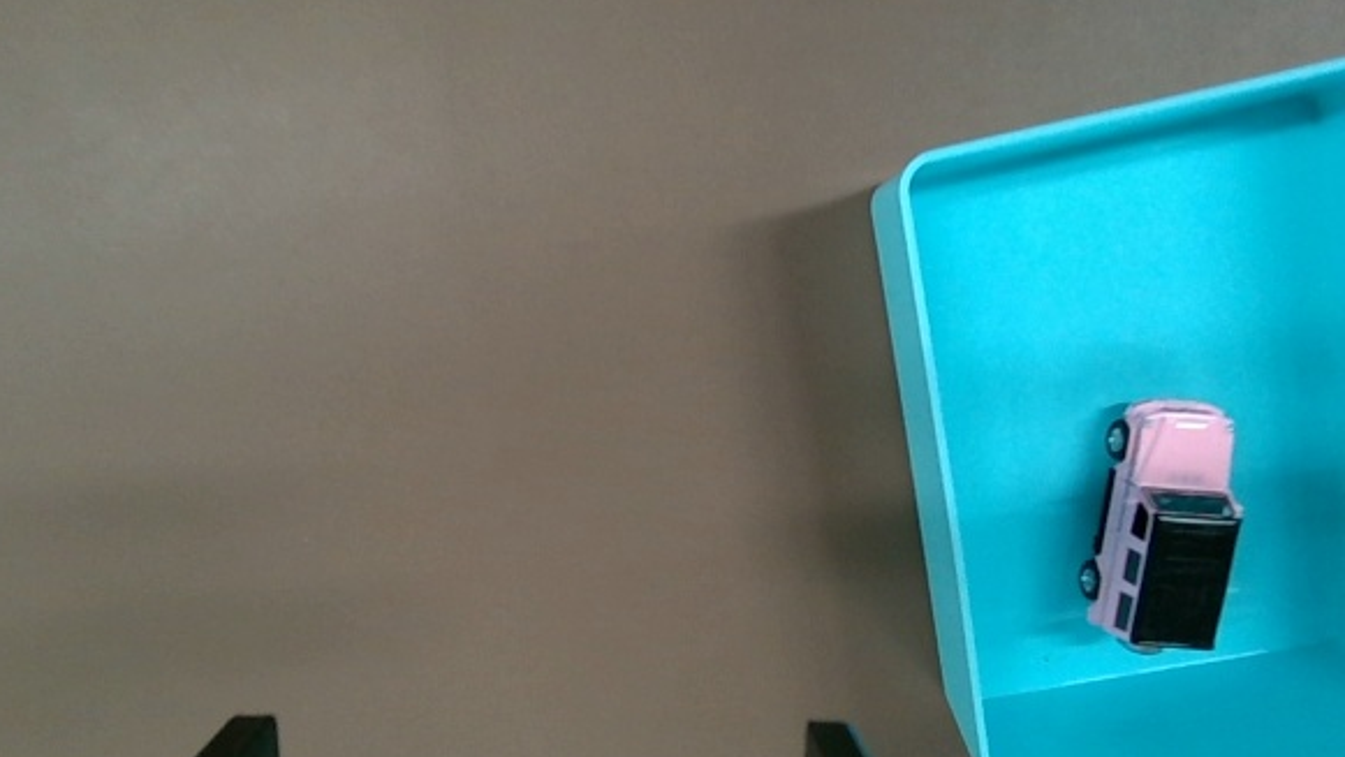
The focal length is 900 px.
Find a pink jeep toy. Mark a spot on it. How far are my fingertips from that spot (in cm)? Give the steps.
Where the fingertips would meet: pixel (550, 742), depth ≈ 16.4 cm
Pink jeep toy: pixel (1156, 572), depth ≈ 43.7 cm
Ahead = object depth - fingertip depth = 43.7 - 16.4 = 27.3 cm
Right of the fingertips ≈ 28.0 cm
Down from the fingertips ≈ 1.8 cm
Straight-line distance = sqrt(ahead^2 + right^2 + down^2) = sqrt(27.3^2 + 28.0^2 + 1.8^2) = 39.1 cm
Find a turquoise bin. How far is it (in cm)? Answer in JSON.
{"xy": [1079, 267], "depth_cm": 47.7}
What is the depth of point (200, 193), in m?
0.495
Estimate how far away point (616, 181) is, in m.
0.482
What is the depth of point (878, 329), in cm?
49.2
